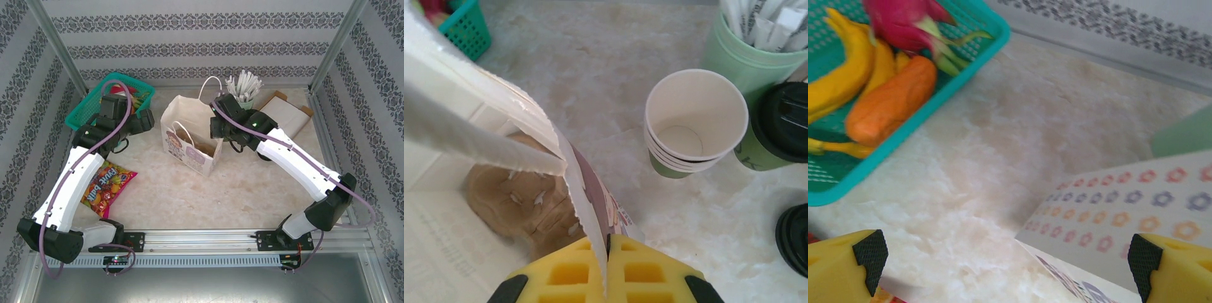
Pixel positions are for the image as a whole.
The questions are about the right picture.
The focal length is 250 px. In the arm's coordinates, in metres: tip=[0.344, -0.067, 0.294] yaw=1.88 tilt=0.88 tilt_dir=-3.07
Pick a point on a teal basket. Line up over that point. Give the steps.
Teal basket: at (969, 53)
Where the gripper would land: (951, 252)
Offset right in the picture: about 0.000 m
Offset up in the picture: about 0.325 m
Picture right, in the arm's axes = (cos(yaw), sin(yaw)) = (cos(1.88), sin(1.88)) = (-0.304, 0.953)
Picture up, in the arm's axes = (-sin(yaw), cos(yaw)) = (-0.953, -0.304)
Move = offset right * picture right + offset up * picture up = 0.000 * (-0.304, 0.953) + 0.325 * (-0.953, -0.304) = (-0.310, -0.099) m
Goal = tip + move = (0.344, -0.067) + (-0.310, -0.099) = (0.034, -0.166) m
Length of the move = sqrt((-0.310)^2 + (-0.099)^2) = 0.325 m
Lined up before the move (within 0.02 m)? 0.325 >= 0.02, so no
